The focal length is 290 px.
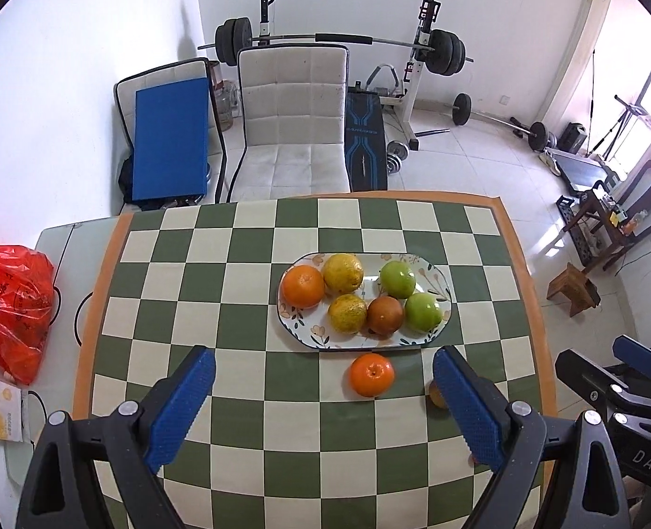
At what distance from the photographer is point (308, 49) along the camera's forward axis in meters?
0.793

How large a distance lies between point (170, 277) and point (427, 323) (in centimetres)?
43.2

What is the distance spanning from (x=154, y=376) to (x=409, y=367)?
1.318ft

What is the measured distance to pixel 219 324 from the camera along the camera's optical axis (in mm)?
425

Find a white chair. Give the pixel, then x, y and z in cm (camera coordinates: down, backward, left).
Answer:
(292, 121), at (-55.5, -101.4, 12.8)

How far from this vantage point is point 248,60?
796mm

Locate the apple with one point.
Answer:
(435, 395)

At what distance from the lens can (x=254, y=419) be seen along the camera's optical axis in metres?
0.357

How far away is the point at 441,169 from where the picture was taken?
1712 millimetres

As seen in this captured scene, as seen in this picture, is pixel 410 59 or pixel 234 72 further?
pixel 234 72

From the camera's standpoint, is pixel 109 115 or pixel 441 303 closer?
pixel 441 303

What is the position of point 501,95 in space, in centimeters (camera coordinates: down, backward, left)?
(-151.0, -189.5, -157.7)

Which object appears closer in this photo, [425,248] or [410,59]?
[425,248]

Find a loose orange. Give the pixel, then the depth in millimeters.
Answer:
(372,374), 356 millimeters

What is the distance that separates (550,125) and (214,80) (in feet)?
9.906

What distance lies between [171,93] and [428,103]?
2066 millimetres

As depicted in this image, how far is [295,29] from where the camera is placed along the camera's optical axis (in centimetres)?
145.9

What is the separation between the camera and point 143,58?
86.1 centimetres

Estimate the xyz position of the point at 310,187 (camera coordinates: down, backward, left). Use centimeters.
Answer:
(-26.8, -97.6, 5.0)

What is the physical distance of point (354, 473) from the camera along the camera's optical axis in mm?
325

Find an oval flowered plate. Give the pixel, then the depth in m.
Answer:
(445, 318), 0.419 m
